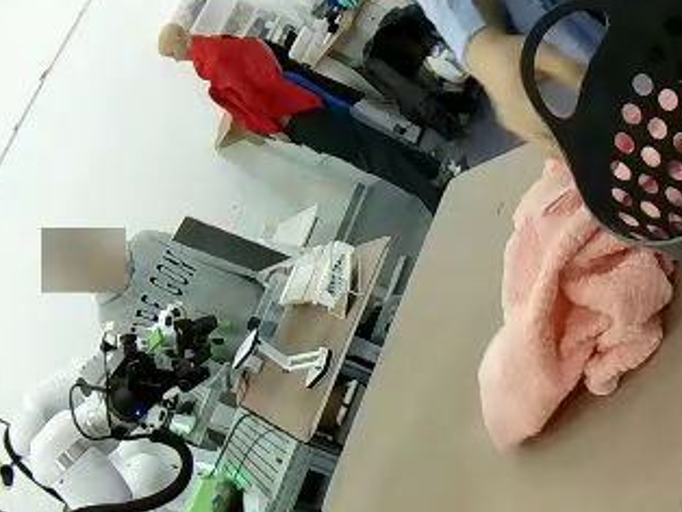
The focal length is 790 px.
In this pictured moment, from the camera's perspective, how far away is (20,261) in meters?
3.940

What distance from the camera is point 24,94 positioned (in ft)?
12.876

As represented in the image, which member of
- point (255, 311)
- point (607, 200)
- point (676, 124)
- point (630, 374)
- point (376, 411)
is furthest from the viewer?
point (255, 311)

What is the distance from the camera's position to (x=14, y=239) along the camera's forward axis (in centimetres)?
392.6

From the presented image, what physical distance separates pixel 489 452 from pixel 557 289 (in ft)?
0.728

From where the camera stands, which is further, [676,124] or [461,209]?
[461,209]

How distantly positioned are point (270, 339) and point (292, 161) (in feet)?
6.492

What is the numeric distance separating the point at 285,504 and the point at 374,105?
2.798 m

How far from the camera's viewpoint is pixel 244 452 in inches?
99.48

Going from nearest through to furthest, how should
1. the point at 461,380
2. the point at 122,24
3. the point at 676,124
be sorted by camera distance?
the point at 676,124, the point at 461,380, the point at 122,24

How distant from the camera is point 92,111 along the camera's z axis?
404.5 centimetres

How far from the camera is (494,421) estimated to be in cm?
73.7

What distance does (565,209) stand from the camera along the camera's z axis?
731mm

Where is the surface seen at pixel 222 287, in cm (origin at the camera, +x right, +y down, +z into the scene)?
(-43.9, 11.5, 288.6)

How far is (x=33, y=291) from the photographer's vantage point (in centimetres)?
396.4

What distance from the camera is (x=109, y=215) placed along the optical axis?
4.105 metres

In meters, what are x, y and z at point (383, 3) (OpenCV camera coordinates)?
(0.216, -1.424, 4.269)

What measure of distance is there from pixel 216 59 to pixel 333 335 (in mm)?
2013

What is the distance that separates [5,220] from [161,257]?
1.540 metres

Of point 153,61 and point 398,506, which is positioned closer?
point 398,506

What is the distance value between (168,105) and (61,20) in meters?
0.767

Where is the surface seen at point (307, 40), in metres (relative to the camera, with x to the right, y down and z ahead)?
(-0.198, -1.165, 4.148)

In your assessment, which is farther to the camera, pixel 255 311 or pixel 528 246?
pixel 255 311
